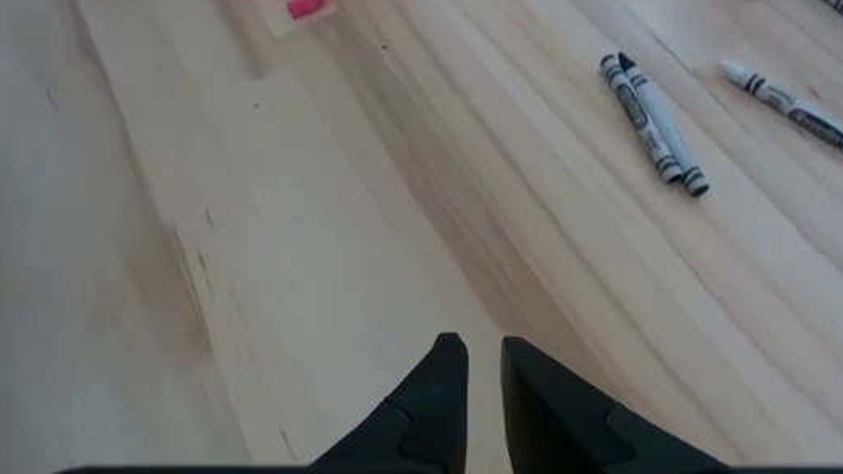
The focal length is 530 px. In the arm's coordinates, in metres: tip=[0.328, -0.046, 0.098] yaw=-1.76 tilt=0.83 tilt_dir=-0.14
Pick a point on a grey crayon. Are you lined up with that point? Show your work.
Grey crayon: pixel (665, 164)
Where the gripper would land, going straight down: (482, 437)
Gap right in the image: about 0.090 m
Gap up in the image: about 0.122 m
Image right, in the arm's axes = (cos(yaw), sin(yaw)) = (cos(-1.76), sin(-1.76)) = (-0.188, -0.982)
Image up, in the arm's axes = (-sin(yaw), cos(yaw)) = (0.982, -0.188)
Move = gap right * image right + gap up * image up = 0.090 * (-0.188, -0.982) + 0.122 * (0.982, -0.188) = (0.103, -0.111) m
Goal = tip + move = (0.328, -0.046) + (0.103, -0.111) = (0.431, -0.157) m
Length of the move = sqrt(0.103^2 + (-0.111)^2) = 0.151 m
Lined up (within 0.02 m)? 0.151 >= 0.02, so no
